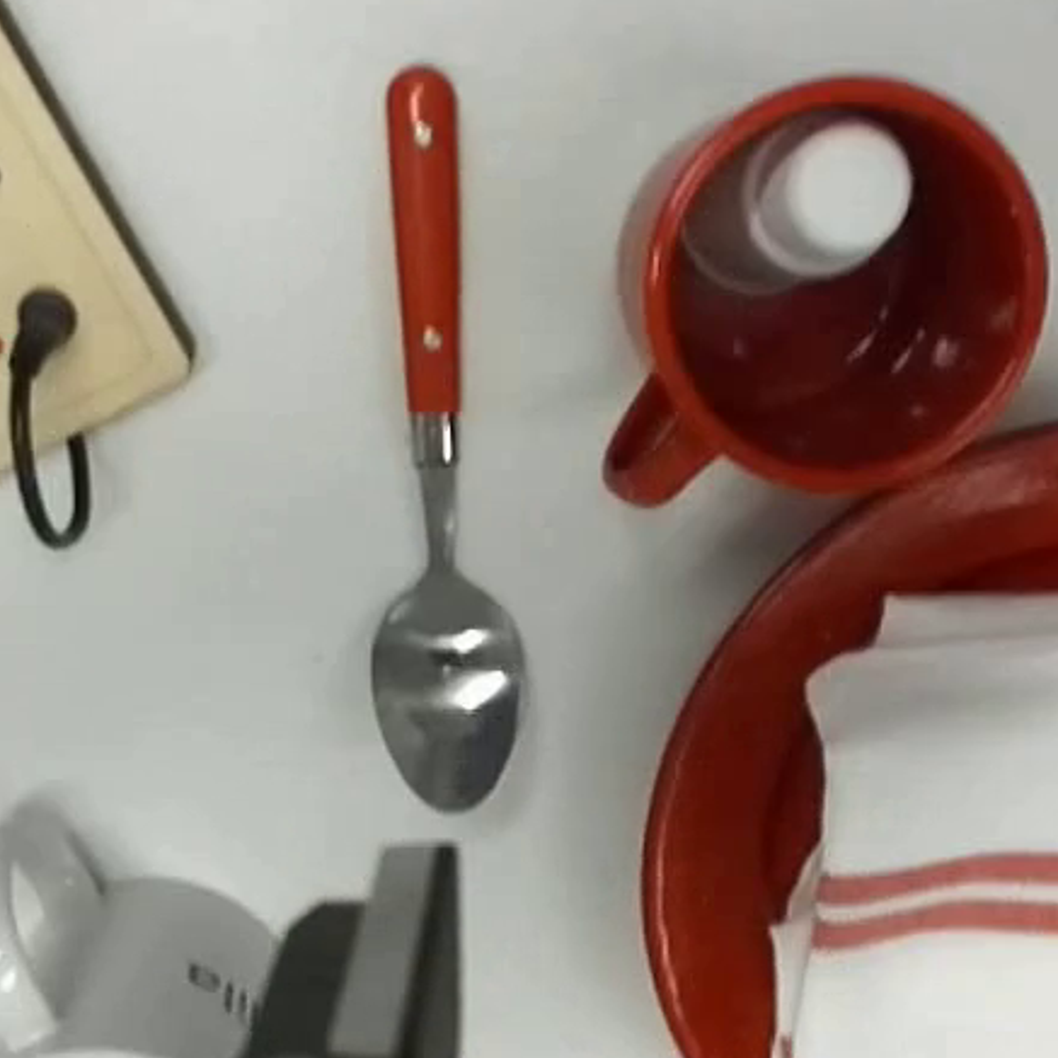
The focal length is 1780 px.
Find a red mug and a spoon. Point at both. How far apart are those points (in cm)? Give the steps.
Red mug: at (843, 412), depth ≈ 44.3 cm
Spoon: at (444, 679), depth ≈ 47.7 cm
Gap in the image plane ≈ 12.2 cm
Depth gap = 47.7 - 44.3 = 3.4 cm
Total distance = sqrt(gap in the image plane^2 + depth gap^2) = sqrt(12.2^2 + 3.4^2) = 12.7 cm
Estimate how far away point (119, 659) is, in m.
0.49
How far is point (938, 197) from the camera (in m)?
0.42
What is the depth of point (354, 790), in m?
0.51
